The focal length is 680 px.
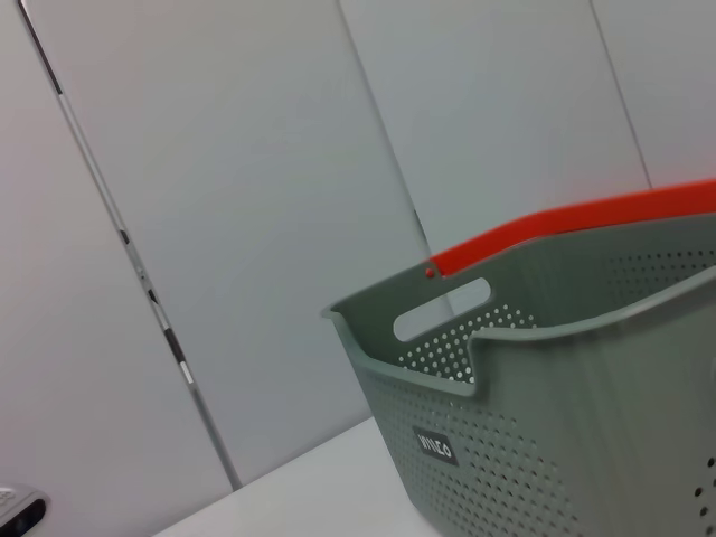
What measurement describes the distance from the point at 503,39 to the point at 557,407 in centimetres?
45.9

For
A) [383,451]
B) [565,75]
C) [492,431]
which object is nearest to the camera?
[492,431]

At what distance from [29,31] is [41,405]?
0.412 metres

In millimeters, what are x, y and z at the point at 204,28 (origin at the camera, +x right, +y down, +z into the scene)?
(-193, -291, 821)

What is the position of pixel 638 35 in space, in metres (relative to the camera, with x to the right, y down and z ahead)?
(0.215, -0.185, 0.539)

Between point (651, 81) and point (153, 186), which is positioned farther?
point (153, 186)

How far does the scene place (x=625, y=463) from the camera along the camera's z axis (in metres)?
0.304

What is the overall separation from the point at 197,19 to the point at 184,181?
0.196 meters

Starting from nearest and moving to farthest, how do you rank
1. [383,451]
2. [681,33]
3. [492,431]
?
[492,431] → [681,33] → [383,451]

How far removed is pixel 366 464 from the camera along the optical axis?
2.395 feet

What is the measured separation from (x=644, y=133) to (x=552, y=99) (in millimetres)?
105

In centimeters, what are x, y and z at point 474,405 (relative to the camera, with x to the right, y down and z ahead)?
(6.0, 7.4, 37.3)

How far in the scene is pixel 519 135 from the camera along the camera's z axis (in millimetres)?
695

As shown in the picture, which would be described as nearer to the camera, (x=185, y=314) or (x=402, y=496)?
(x=402, y=496)

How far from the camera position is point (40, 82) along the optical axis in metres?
0.758

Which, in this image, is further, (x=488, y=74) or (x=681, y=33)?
(x=488, y=74)

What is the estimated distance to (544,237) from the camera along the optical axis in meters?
0.659

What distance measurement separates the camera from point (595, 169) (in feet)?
2.049

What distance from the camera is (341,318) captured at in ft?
1.778

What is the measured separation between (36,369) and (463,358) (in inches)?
18.33

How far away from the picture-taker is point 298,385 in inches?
33.50

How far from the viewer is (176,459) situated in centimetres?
79.7

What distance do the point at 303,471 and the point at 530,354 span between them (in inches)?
20.96
